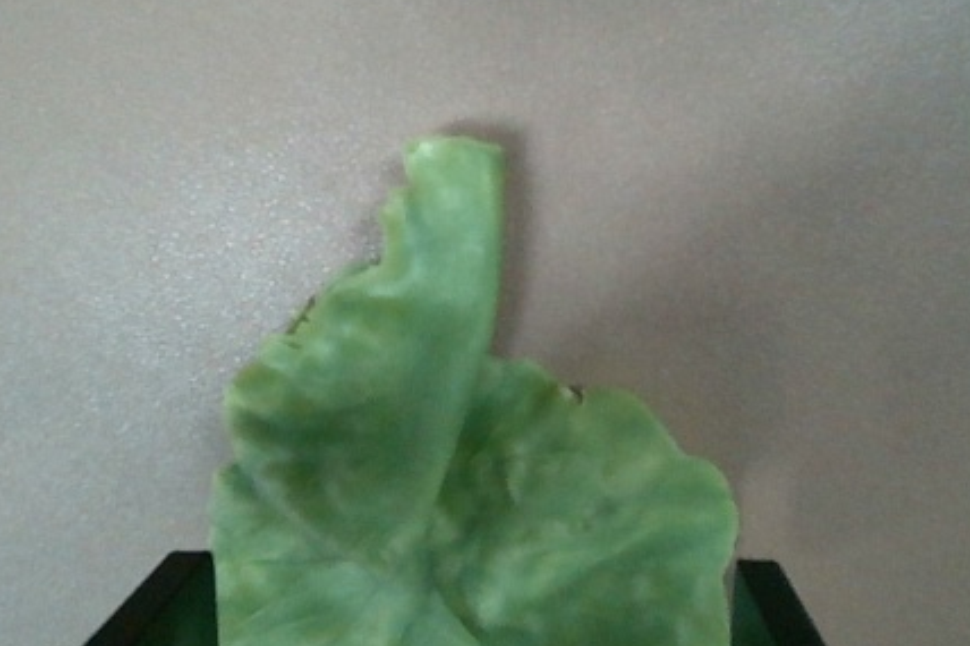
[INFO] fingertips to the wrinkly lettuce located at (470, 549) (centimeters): 1.0
